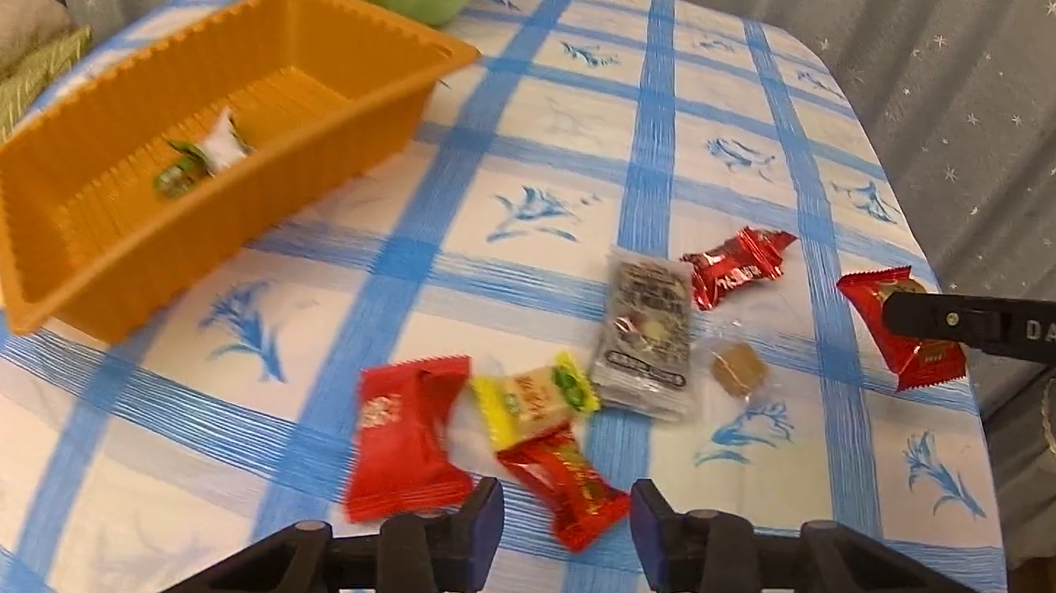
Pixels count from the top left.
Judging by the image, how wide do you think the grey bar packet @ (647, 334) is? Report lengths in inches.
1.5 in

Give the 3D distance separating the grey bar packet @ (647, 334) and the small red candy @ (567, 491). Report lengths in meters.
0.079 m

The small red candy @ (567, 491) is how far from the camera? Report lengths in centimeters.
19.1 cm

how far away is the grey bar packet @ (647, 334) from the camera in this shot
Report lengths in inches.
9.1 in

